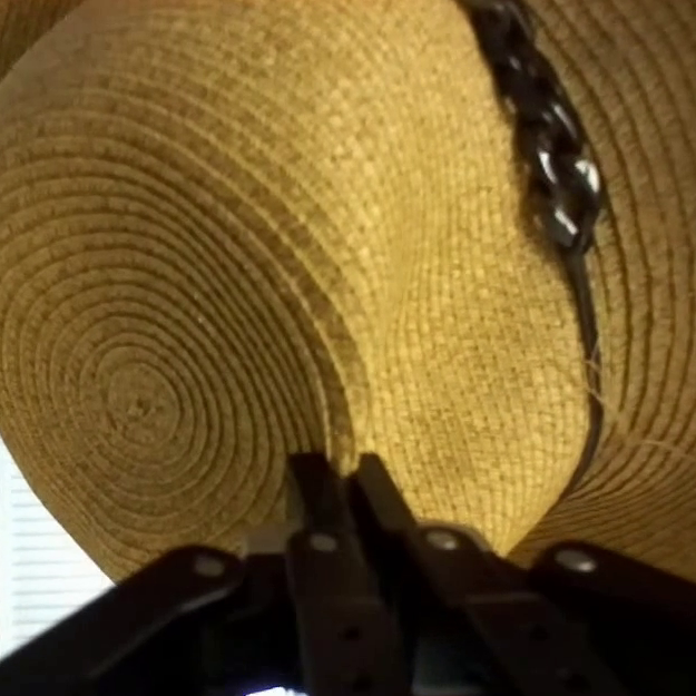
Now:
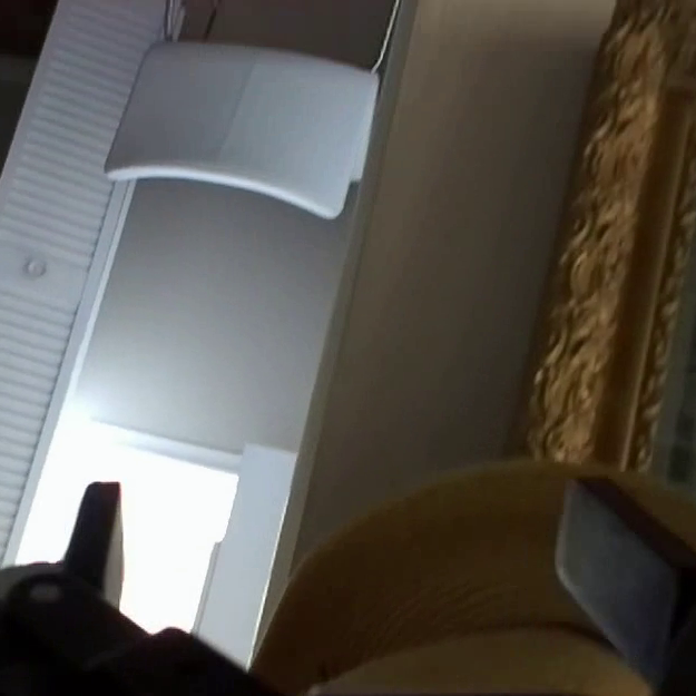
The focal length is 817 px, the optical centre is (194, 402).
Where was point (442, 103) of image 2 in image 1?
out of view
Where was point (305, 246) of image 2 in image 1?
hidden
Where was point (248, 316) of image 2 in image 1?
hidden
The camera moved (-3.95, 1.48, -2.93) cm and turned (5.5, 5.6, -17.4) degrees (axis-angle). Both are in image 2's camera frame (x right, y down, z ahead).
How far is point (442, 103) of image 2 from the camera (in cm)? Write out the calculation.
Same point in image 1: out of view, so can't triangulate
Depth by eye ≈ 51.6 cm
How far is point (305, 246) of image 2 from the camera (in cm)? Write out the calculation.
Same point in image 1: hidden, so can't triangulate
Depth by eye ≈ 238.1 cm
